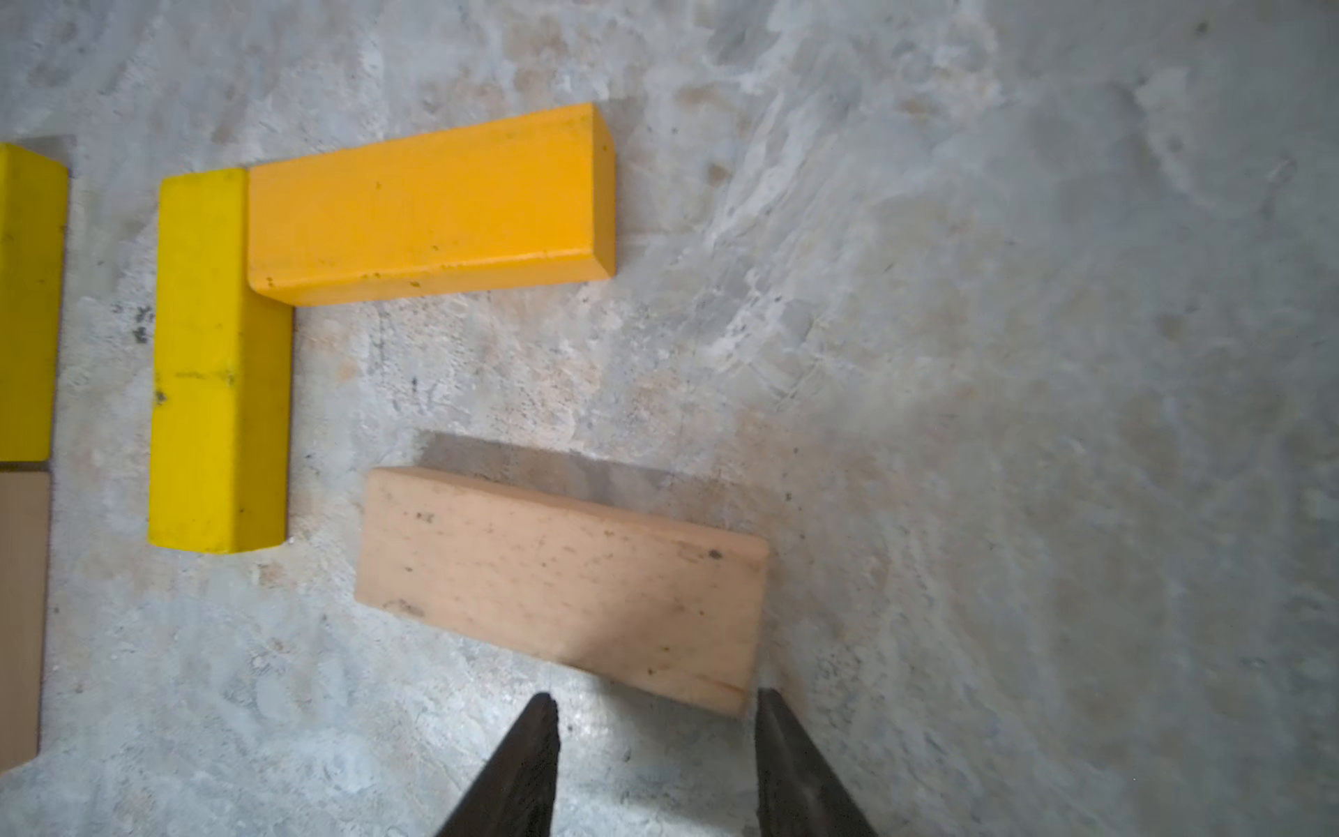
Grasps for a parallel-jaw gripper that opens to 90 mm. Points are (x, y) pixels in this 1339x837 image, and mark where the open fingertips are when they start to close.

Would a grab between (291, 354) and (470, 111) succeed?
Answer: No

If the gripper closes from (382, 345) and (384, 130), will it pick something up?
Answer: Yes

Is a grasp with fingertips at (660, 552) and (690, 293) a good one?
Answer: No

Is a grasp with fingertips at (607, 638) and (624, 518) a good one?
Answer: No

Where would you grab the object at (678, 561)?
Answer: [[545, 686], [578, 442]]

